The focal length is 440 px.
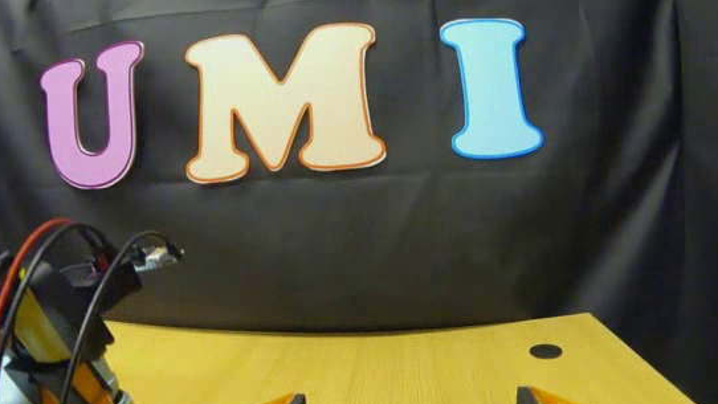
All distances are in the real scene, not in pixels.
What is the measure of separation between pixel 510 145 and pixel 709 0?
1.944ft

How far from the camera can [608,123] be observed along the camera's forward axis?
705 millimetres

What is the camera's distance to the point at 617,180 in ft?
2.320

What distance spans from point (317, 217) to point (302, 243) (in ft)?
0.190

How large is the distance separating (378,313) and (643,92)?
73.4cm

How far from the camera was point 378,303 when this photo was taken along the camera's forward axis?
2.479 ft

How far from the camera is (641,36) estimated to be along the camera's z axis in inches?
27.21

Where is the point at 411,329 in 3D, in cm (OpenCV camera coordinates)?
(9.4, 26.9, 75.8)

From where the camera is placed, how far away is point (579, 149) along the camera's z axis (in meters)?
0.705

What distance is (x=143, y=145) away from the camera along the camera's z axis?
0.756 metres

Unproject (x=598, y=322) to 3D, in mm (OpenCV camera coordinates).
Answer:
(447, 259, 683)

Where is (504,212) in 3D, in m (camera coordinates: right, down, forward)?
(0.256, 0.021, 0.723)

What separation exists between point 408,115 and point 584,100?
1.112 ft

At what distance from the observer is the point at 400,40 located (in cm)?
72.9

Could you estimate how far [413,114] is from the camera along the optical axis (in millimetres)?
731

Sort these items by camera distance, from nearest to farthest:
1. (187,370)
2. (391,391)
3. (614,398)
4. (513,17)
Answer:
(614,398) < (391,391) < (187,370) < (513,17)

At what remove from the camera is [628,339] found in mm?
731

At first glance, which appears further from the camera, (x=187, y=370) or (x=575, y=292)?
(x=575, y=292)

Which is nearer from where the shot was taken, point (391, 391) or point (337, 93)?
point (391, 391)

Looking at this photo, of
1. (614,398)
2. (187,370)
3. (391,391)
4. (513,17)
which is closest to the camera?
(614,398)

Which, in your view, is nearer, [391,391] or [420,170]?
[391,391]

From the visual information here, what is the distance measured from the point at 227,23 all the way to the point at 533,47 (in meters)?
0.593

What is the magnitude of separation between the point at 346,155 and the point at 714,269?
764 millimetres
